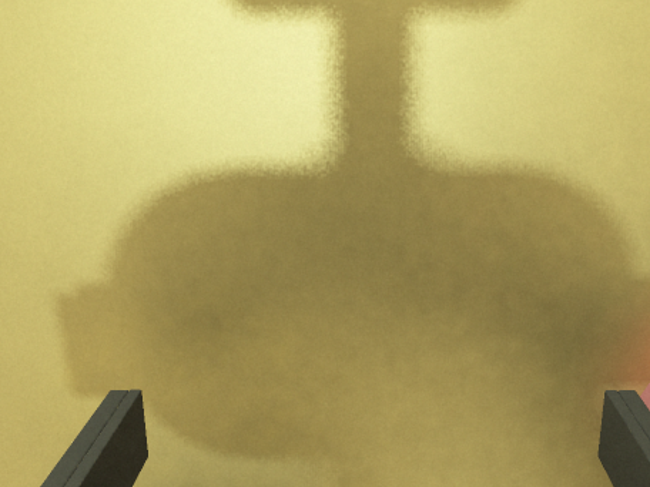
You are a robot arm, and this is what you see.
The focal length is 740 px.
Query: Which is further into the scene, the point at column 609, row 9 or the point at column 378, row 341? Tell me briefly.
Result: Looks like the point at column 378, row 341.
Query: What is the distance between the camera and the point at column 599, row 124? No need to be exact. Tell me briefly.
Result: It's about 14 centimeters away.
Query: need distance the point at column 599, row 124 to the point at column 609, row 9
No need to be exact. Tell me briefly.
Result: Straight line: 2 centimeters.
Query: The point at column 355, row 54 — depth? No need to be exact. Tell me briefly.
Result: The depth is 14 centimeters.
Query: So how far is the point at column 275, row 117 from the point at column 629, row 282? No need to be exact. Tell me briefly.
Result: About 8 centimeters.
Query: Tell me the distance from the viewpoint to the point at column 156, row 184. No need to be exact. Tell me briefly.
Result: Estimated at 15 centimeters.
Query: Where along the depth axis is the point at column 629, row 282, counting from the camera? No need to be exact. Tell me briefly.
Result: Approximately 15 centimeters.
Query: How far apart, point to point, are the point at column 355, row 54 and the point at column 378, row 341? No need to be exact. Tell me briefly.
Result: My estimate is 6 centimeters.
